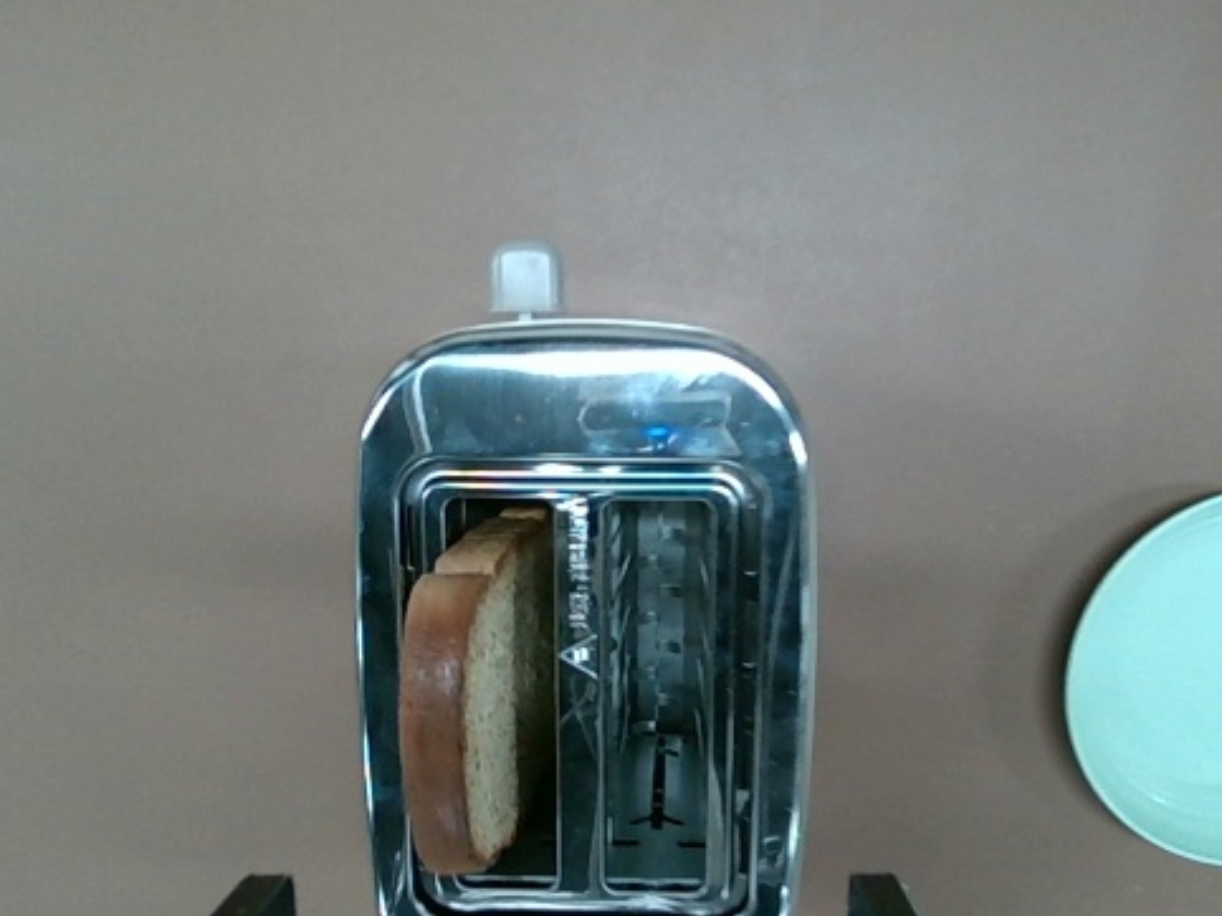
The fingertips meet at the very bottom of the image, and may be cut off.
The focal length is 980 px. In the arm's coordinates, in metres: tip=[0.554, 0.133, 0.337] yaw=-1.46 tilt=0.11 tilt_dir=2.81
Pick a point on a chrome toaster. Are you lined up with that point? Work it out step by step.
Chrome toaster: at (575, 671)
Where the gripper would land: (631, 609)
Error right in the image ~ -0.018 m
Error up in the image ~ -0.017 m
Image right, in the arm's axes = (cos(yaw), sin(yaw)) = (cos(-1.46), sin(-1.46)) = (0.111, -0.994)
Image up, in the arm's axes = (-sin(yaw), cos(yaw)) = (0.994, 0.111)
Move = error right * image right + error up * image up = -0.018 * (0.111, -0.994) + (-0.017) * (0.994, 0.111) = (-0.019, 0.016) m
Goal = tip + move = (0.554, 0.133) + (-0.019, 0.016) = (0.535, 0.149) m
Length of the move = sqrt((-0.019)**2 + 0.016**2) = 0.025 m
Lined up (within 0.02 m)? 0.025 >= 0.02, so no
